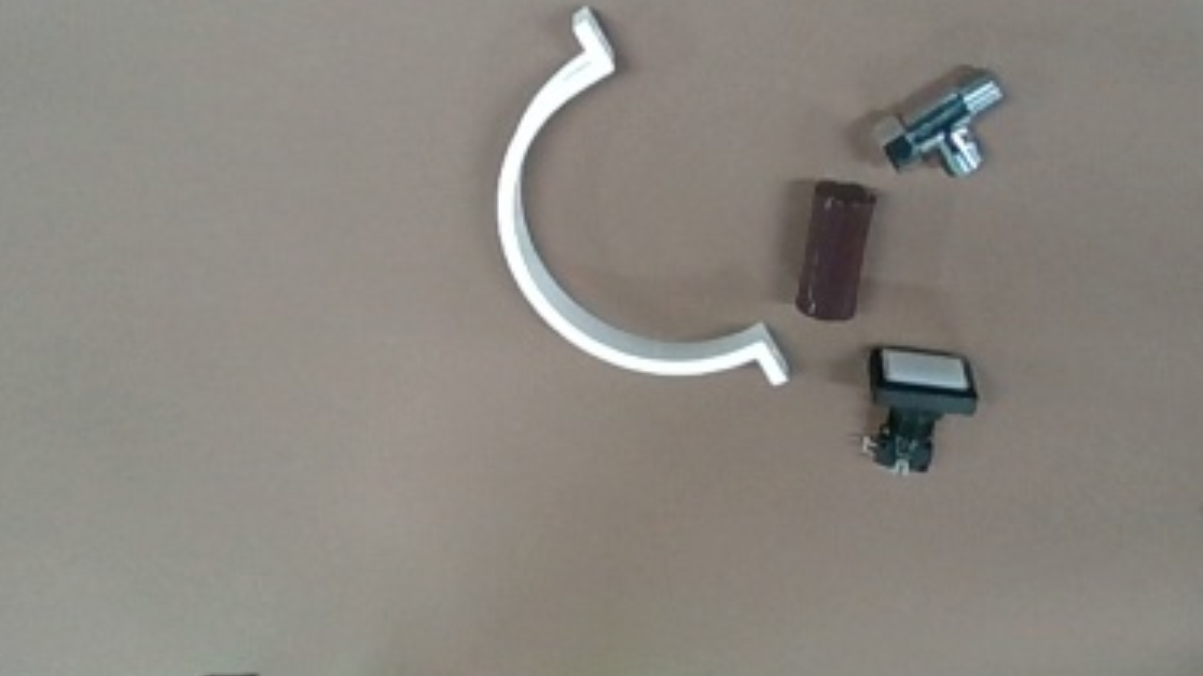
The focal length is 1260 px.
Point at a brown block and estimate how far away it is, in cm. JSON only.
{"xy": [832, 240], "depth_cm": 57.9}
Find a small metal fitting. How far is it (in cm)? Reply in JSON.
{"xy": [942, 124], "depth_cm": 56.4}
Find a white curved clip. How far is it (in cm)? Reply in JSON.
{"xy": [515, 221], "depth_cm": 58.6}
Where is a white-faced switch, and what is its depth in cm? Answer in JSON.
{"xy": [916, 386], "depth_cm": 60.1}
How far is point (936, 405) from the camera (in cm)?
60.2
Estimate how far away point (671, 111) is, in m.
0.582
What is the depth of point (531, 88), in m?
0.578
